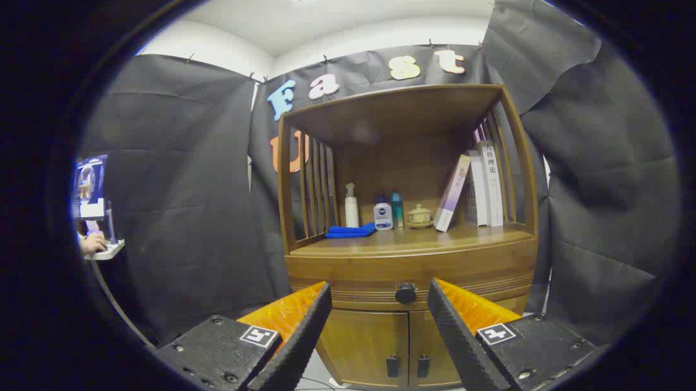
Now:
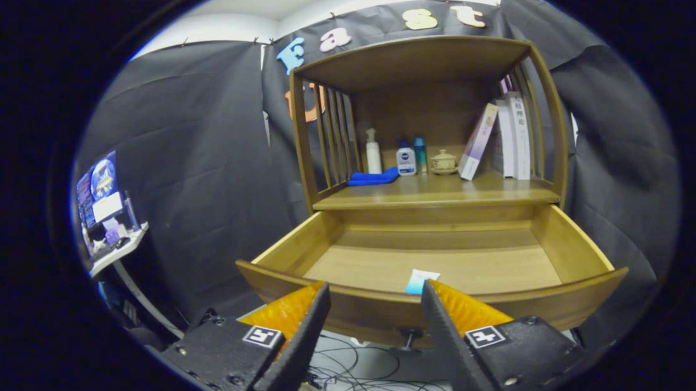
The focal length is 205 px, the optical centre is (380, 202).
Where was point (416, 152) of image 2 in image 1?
[393, 207]
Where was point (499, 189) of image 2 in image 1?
[473, 236]
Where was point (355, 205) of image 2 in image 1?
[332, 254]
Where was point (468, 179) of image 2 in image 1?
[443, 231]
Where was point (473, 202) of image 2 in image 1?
[449, 248]
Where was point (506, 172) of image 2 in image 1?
[480, 221]
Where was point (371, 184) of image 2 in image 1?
[348, 237]
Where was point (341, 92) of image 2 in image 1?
[325, 144]
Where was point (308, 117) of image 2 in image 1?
[292, 167]
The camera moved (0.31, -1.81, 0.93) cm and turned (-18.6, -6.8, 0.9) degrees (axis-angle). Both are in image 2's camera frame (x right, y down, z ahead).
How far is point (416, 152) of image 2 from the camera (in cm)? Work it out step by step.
Match in image 1: (393, 207)
Lens distortion: too large to triangulate
Depth by eye ≈ 65.2 cm
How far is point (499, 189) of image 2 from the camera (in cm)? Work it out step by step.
Match in image 1: (473, 236)
Lens distortion: too large to triangulate
Depth by eye ≈ 39.6 cm
